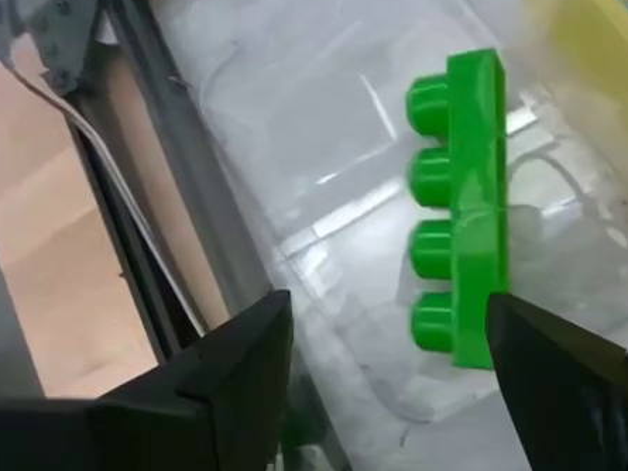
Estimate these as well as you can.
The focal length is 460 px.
<question>What's the distance between pixel column 113, row 55 and the long green brick seen at column 465, row 210?
a) 22.3 centimetres b) 38.0 centimetres</question>
<answer>a) 22.3 centimetres</answer>
<question>Pixel column 202, row 237: more than 40 centimetres from the lens or not?
a) No b) Yes</question>
<answer>a) No</answer>
<question>Is pixel column 256, row 365 nearer to the camera than pixel column 565, row 27, or the other way round?
a) pixel column 565, row 27 b) pixel column 256, row 365</question>
<answer>b) pixel column 256, row 365</answer>
<question>Is the long green brick seen at column 465, row 210 less than 9 centimetres out from the lens?
a) No b) Yes</question>
<answer>a) No</answer>
<question>Pick the nearer of pixel column 582, row 285 and pixel column 113, row 55.
a) pixel column 113, row 55 b) pixel column 582, row 285</question>
<answer>b) pixel column 582, row 285</answer>
<question>How far is pixel column 133, row 262 from where the picture was taken?
a) 15.6 centimetres b) 83.7 centimetres c) 27.3 centimetres d) 47.8 centimetres</question>
<answer>c) 27.3 centimetres</answer>
<question>Give me the depth of pixel column 129, row 296.
a) 27.8 centimetres b) 39.8 centimetres</question>
<answer>a) 27.8 centimetres</answer>
